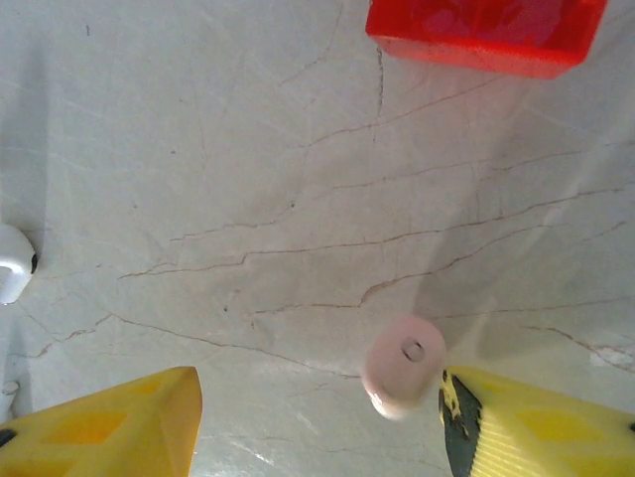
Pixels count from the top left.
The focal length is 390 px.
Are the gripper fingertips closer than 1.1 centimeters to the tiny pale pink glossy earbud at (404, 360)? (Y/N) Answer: N
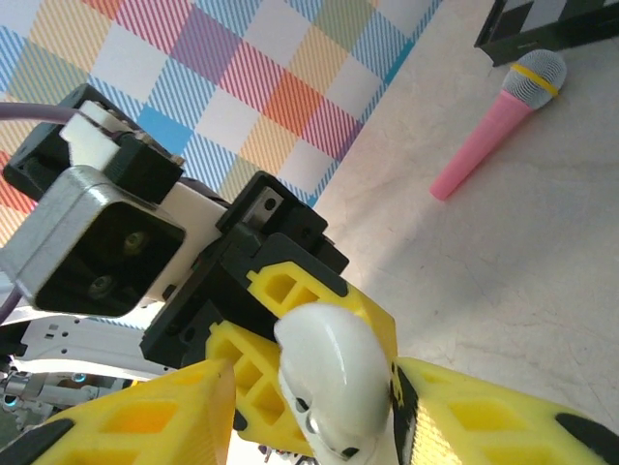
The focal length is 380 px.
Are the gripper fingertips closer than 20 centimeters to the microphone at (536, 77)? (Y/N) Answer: N
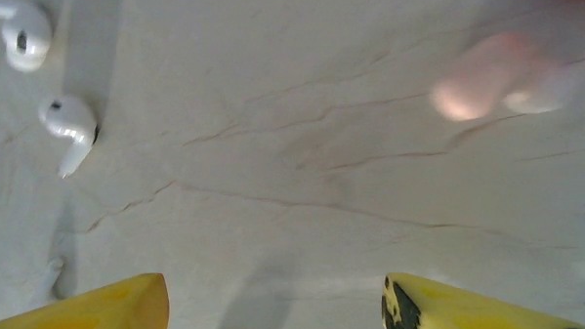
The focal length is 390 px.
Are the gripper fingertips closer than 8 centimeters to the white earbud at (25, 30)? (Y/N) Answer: N
